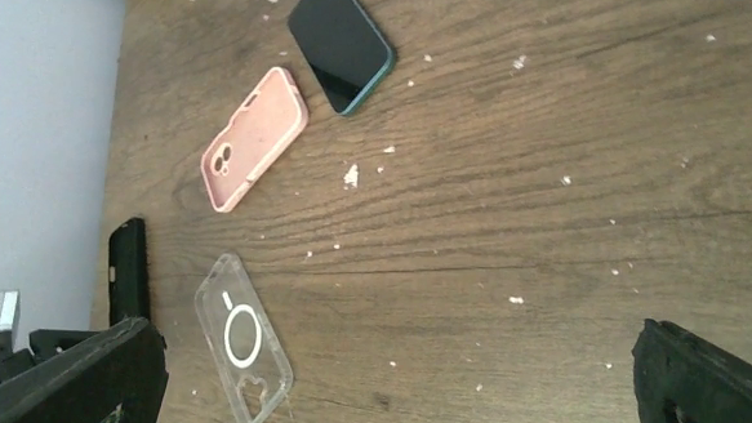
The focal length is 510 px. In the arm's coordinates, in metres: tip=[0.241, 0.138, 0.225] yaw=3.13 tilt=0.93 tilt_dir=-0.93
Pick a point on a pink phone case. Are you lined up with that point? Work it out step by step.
Pink phone case: at (271, 116)
Going straight down, the gripper lands at: (664, 316)
Offset right in the image ~ -0.319 m
Offset up in the image ~ 0.178 m
Image right, in the arm's axes = (cos(yaw), sin(yaw)) = (cos(3.13), sin(3.13)) = (-1.000, 0.012)
Image up, in the arm's axes = (-sin(yaw), cos(yaw)) = (-0.012, -1.000)
Move = offset right * image right + offset up * image up = -0.319 * (-1.000, 0.012) + 0.178 * (-0.012, -1.000) = (0.317, -0.182) m
New position = tip + move = (0.241, 0.138) + (0.317, -0.182) = (0.558, -0.044) m
Length of the move = sqrt(0.317**2 + (-0.182)**2) = 0.366 m
Lined up (within 0.02 m)? 0.366 >= 0.02, so no
